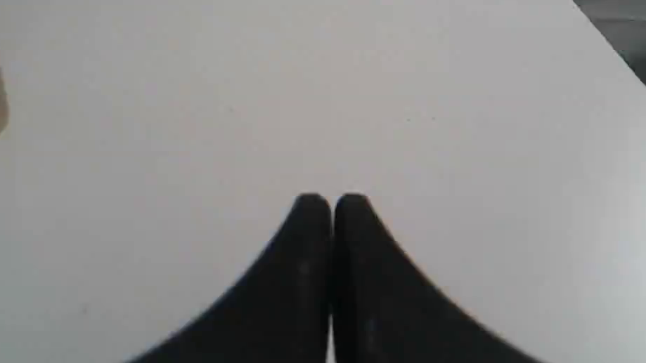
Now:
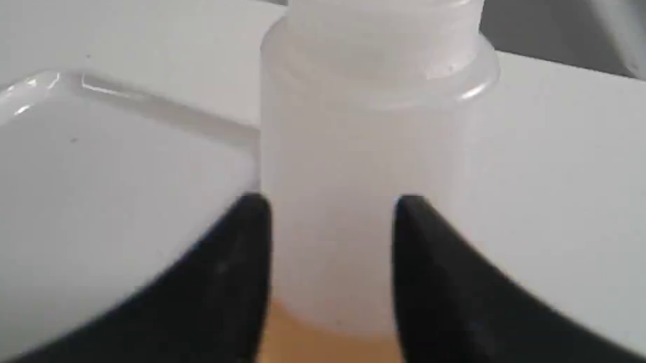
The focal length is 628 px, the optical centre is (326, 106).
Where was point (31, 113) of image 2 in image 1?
out of view
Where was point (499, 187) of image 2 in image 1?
[87, 4]
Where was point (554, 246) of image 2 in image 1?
[118, 28]
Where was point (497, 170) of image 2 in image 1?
out of view
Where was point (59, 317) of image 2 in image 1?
out of view
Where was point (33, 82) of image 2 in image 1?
out of view
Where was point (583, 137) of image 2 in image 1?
out of view
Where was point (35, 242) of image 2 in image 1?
out of view
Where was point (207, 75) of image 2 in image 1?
out of view
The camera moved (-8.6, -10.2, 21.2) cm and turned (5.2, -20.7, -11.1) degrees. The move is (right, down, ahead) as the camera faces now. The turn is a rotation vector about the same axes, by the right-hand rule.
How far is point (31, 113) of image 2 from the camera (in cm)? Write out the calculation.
Same point in image 1: out of view, so can't triangulate
Depth by eye ~ 37.5 cm
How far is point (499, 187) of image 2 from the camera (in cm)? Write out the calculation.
Same point in image 1: (87, 4)
Lens distortion: small
Without the rotation = (87, 4) rotated by (-5.2, 20.7, 11.1) degrees = (341, 47)
Parallax in x = 341 - 499 = -158 px
Pixels from centre = 341 - 326 = 15 px
Depth = (focal length * move right - pixels from centre * move ahead) / parallax = (628 * (-8.6) - 15 * 21.2) / (-158) = (-5400.8 - 318) / (-158) = -5718.8 / (-158) = 36.2 cm
